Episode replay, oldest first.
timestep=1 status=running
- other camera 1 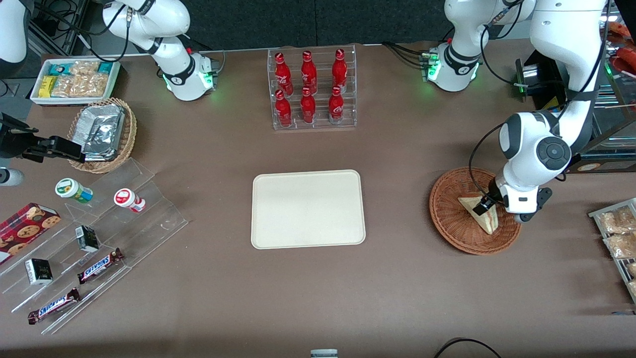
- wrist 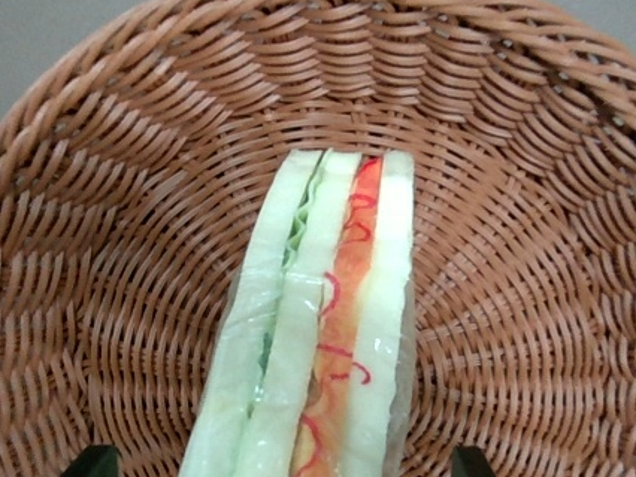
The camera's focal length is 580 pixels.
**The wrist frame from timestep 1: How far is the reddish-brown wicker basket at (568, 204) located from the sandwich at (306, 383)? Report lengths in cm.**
Approx. 13.3 centimetres.

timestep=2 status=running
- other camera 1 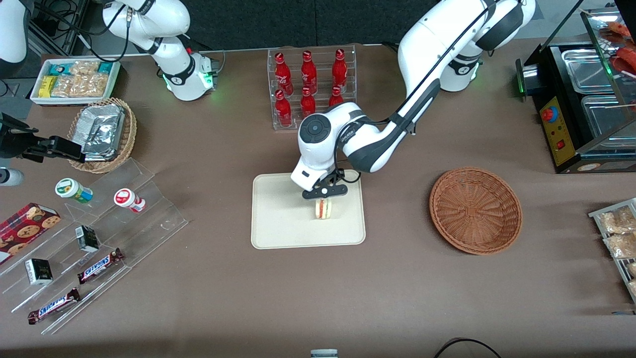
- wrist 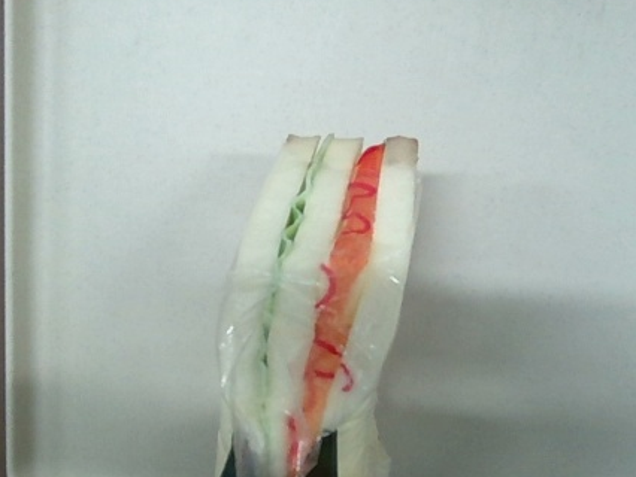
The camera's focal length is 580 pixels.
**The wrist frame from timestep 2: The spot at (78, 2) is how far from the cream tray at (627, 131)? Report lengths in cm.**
Approx. 22.8 centimetres.

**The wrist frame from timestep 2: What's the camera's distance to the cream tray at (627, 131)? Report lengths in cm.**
Approx. 23.3 centimetres.

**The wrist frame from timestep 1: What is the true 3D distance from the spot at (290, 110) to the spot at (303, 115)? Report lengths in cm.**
Approx. 0.5 centimetres.

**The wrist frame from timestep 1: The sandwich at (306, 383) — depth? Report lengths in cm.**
Approx. 14.6 centimetres.

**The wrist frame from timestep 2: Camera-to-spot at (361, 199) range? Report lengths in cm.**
Approx. 16.0 centimetres.

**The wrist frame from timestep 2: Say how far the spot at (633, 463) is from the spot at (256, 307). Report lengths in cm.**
Approx. 20.3 centimetres.

